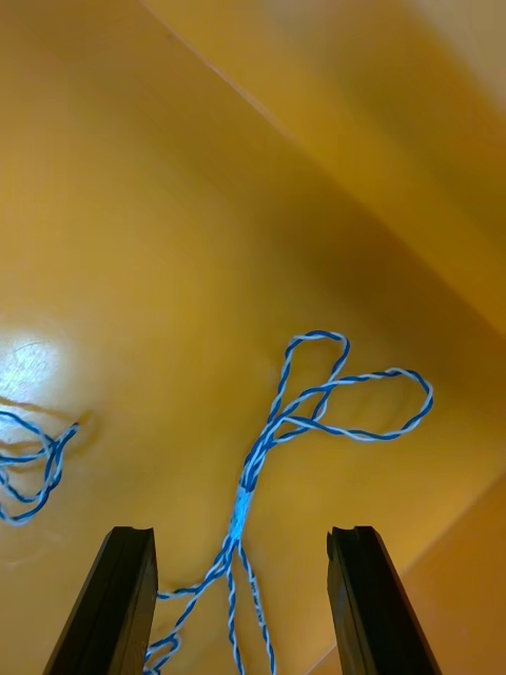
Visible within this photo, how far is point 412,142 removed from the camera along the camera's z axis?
0.400ft

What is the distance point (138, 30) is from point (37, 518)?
15.1 centimetres

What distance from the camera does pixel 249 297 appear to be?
0.128m

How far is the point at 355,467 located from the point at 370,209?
8.7 cm

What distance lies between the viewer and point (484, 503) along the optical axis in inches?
6.05

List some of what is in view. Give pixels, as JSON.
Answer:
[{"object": "twisted cable", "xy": [316, 406]}]

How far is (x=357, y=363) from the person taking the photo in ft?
0.449

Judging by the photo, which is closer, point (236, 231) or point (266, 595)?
point (236, 231)

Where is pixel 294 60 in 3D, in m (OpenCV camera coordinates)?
(0.014, -0.076, 0.114)

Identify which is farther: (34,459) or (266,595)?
(266,595)

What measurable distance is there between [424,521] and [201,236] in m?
0.132

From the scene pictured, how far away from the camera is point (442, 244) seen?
0.130 metres

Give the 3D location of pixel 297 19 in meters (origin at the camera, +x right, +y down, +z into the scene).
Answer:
(0.015, -0.086, 0.112)

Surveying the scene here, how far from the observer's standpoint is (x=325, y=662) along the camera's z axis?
0.166m

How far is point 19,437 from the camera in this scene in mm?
131

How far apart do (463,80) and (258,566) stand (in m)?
0.172

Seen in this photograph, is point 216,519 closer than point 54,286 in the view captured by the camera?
No

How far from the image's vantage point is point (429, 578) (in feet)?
0.508
